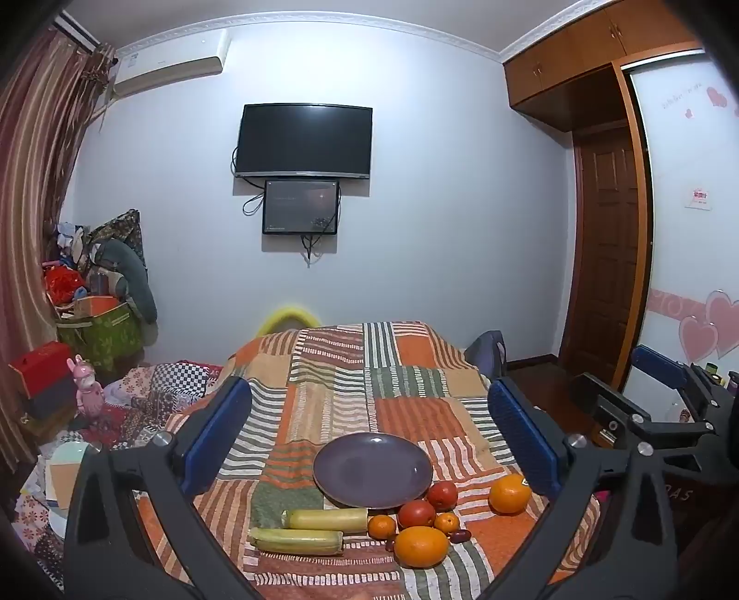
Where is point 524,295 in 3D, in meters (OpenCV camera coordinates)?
(1.137, -0.018, 1.884)

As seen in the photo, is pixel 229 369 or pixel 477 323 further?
pixel 477 323

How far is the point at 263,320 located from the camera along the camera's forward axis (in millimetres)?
1522

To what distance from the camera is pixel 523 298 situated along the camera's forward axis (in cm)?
188.8

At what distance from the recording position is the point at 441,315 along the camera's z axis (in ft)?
5.766

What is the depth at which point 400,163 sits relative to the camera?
1.502 metres

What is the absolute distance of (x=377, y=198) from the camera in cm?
151.9

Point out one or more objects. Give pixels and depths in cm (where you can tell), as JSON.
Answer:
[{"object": "small tangerine", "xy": [382, 526], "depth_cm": 27.1}, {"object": "purple plate", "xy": [369, 471], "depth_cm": 40.7}, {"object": "striped patchwork blanket", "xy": [369, 369], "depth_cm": 75.7}, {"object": "big orange", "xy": [421, 546]}, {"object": "stickered orange", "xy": [509, 494], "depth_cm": 29.4}]

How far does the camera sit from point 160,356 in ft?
4.616

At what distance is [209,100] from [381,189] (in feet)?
3.949

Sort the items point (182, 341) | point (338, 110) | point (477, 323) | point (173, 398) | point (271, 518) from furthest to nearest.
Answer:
point (477, 323) > point (182, 341) > point (338, 110) > point (173, 398) > point (271, 518)

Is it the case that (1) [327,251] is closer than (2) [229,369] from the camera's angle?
No

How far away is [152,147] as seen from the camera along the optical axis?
1.141 meters

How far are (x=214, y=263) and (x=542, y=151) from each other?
7.857 ft

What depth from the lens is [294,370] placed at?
0.680 m

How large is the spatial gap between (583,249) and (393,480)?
7.303ft

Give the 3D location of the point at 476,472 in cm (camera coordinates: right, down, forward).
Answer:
(18.0, 29.8, 39.2)

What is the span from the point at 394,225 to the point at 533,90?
4.562 ft
